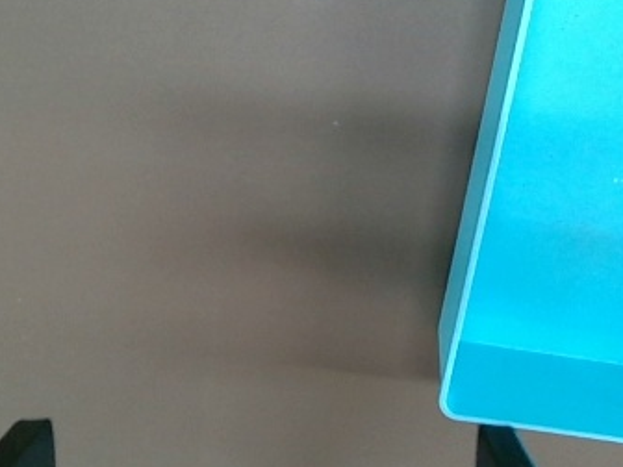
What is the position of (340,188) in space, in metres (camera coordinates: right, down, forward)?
(0.022, -0.036, 0.556)

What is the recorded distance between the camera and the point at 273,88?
1.748 feet

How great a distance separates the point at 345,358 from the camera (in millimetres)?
605

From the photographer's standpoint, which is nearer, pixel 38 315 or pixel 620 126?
pixel 620 126

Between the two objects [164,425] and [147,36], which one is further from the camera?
[164,425]

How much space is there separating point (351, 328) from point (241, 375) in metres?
0.102

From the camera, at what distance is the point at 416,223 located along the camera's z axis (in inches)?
22.12

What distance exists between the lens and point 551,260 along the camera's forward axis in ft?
1.851

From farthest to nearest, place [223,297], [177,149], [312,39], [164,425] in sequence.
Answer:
1. [164,425]
2. [223,297]
3. [177,149]
4. [312,39]

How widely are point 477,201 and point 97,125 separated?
0.292 m

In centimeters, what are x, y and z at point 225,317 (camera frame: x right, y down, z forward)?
(-7.1, 6.9, 59.8)

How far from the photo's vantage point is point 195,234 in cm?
57.5

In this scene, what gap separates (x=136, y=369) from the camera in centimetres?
62.0

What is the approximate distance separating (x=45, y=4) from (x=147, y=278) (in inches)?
8.92

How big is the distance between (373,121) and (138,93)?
0.180 meters

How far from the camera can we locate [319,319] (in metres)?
0.594

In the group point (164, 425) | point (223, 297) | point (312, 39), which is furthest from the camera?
point (164, 425)

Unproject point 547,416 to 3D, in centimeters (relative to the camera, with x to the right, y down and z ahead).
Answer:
(16.6, 12.8, 51.1)

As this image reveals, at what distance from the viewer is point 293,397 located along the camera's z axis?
0.620 metres

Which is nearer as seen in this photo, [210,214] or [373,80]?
[373,80]

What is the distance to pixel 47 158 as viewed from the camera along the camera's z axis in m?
0.561

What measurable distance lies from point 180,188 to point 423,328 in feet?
0.743

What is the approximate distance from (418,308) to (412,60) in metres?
0.199
